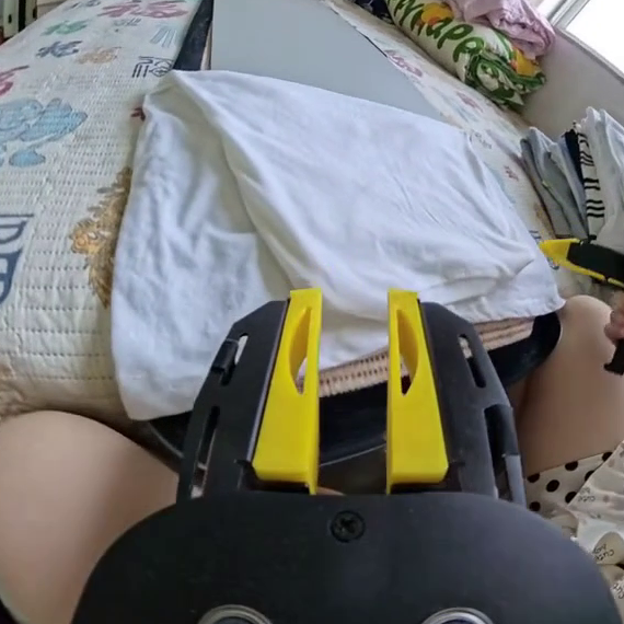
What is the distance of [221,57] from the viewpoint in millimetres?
472

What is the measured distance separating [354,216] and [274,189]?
0.102m

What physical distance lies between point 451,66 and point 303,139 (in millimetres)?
1754

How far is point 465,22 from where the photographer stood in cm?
113.8

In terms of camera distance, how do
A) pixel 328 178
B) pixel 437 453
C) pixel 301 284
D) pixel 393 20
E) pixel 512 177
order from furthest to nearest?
pixel 393 20 > pixel 512 177 > pixel 328 178 > pixel 301 284 > pixel 437 453

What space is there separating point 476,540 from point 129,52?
0.778 meters

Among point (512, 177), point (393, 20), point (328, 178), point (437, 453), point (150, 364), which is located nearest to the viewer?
point (437, 453)

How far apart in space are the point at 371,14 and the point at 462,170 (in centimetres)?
227.6

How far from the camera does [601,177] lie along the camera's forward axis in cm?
58.5

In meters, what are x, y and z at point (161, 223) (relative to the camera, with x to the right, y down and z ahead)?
(-0.150, -0.083, 0.277)

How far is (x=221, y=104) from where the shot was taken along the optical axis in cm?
35.7

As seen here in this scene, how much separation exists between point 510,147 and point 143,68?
4.101 ft

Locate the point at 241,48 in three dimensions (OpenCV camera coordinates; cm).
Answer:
(-17.9, -57.0, 51.8)

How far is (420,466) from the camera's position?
0.205ft

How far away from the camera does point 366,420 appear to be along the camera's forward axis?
286 millimetres

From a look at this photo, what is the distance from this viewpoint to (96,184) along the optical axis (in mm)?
296

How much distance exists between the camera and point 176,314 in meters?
0.248

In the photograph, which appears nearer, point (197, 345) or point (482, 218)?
point (197, 345)

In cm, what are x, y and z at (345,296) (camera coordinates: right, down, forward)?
(3.2, -1.6, 29.9)

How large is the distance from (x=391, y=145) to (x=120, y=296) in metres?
0.461

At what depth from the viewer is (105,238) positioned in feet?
0.863

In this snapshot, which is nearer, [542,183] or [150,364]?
[150,364]

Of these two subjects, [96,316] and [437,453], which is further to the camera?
[96,316]
